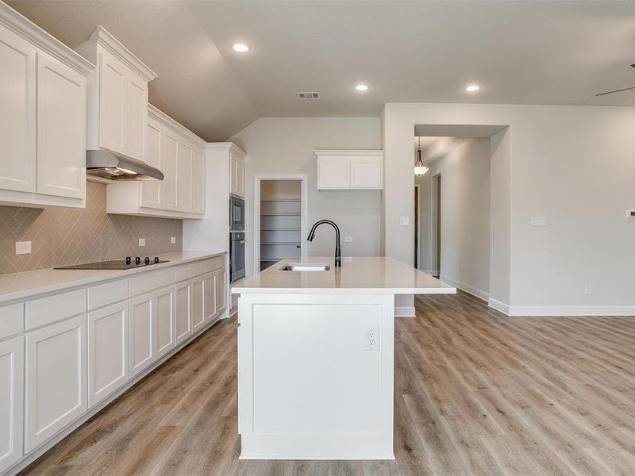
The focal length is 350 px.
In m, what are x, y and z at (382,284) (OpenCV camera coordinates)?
(0.34, 0.24, 1.79)

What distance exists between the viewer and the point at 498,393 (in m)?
2.48

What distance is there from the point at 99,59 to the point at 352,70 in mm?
2358

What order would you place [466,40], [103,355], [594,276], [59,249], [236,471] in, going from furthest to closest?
[594,276] > [466,40] > [59,249] > [103,355] > [236,471]

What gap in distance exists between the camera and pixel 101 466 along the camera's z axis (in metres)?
1.77

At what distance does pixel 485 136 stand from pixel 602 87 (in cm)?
148

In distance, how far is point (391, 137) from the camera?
4.73m

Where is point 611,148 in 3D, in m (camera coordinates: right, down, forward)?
(4.04, -1.23, 4.61)

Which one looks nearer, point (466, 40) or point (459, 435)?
point (459, 435)

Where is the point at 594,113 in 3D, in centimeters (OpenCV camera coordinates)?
(381, -172, 462)

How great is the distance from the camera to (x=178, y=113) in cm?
420

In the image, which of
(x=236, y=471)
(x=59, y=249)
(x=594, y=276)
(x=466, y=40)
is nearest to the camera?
(x=236, y=471)

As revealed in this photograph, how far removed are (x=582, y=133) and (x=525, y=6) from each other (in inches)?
114

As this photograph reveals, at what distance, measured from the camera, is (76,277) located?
6.90 feet

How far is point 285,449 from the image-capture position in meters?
1.81

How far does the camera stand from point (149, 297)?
278 centimetres

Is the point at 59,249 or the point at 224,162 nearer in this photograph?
the point at 59,249

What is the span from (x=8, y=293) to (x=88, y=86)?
156 cm

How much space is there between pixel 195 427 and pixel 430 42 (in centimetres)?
358

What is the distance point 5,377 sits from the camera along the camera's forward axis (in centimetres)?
160

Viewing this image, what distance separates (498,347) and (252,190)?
395 centimetres

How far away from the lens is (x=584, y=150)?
4.64 metres

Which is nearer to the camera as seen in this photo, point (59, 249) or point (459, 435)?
point (459, 435)
